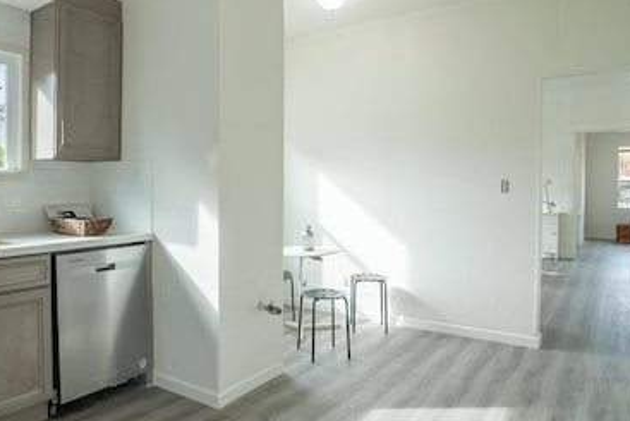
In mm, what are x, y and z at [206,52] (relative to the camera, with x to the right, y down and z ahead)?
(-641, -926, 2903)

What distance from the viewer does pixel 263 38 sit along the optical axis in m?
3.24

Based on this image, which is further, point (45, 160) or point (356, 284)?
point (356, 284)

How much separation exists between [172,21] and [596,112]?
28.3ft

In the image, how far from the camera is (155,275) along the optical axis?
317 cm

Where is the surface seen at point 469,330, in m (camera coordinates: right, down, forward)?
(1.27, 1.00, 4.49)

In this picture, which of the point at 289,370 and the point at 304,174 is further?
the point at 304,174

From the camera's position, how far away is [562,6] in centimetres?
406

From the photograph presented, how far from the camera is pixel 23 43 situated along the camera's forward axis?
3.11 metres

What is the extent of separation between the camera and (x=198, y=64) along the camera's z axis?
293 cm

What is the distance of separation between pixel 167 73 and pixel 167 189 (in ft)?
2.39

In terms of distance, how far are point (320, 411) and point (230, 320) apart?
2.37ft

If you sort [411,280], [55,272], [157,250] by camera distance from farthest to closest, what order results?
[411,280], [157,250], [55,272]

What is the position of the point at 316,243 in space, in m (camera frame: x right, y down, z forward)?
(-0.01, 0.33, 5.23)

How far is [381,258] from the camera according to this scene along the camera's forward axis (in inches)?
192

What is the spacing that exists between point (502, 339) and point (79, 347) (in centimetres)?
326

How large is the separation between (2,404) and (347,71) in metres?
3.92

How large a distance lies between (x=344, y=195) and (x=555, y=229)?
545 centimetres

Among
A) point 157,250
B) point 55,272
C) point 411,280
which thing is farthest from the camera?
point 411,280

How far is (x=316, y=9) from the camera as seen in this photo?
14.6 feet

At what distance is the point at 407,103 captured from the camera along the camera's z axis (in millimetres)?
4695

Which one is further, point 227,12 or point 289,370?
point 289,370

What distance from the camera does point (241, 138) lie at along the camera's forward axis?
3066 mm
